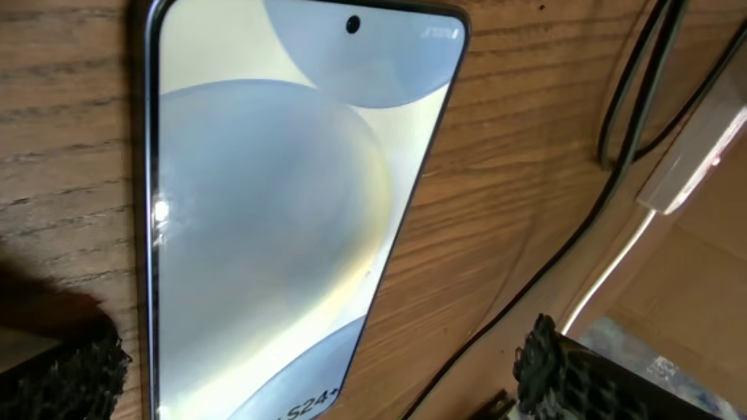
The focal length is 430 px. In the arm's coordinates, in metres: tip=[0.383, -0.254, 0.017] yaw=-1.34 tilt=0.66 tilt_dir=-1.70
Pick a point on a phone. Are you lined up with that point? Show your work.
Phone: pixel (294, 75)
Spot straight below the gripper: (272, 284)
Gap right in the image ≈ 0.008 m
Gap up in the image ≈ 0.053 m
Image right, in the arm's axes = (cos(yaw), sin(yaw)) = (cos(-1.34), sin(-1.34)) = (0.229, -0.973)
Image up, in the arm's axes = (-sin(yaw), cos(yaw)) = (0.973, 0.229)
Move = gap right × image right + gap up × image up = 0.008 × (0.229, -0.973) + 0.053 × (0.973, 0.229) = (0.053, 0.004) m
Target = tip + move = (0.383, -0.254) + (0.053, 0.004) = (0.436, -0.250) m
Length of the move = √(0.053² + 0.004²) = 0.053 m
Lined up (within 0.02 m)? 0.053 ≥ 0.02, so no
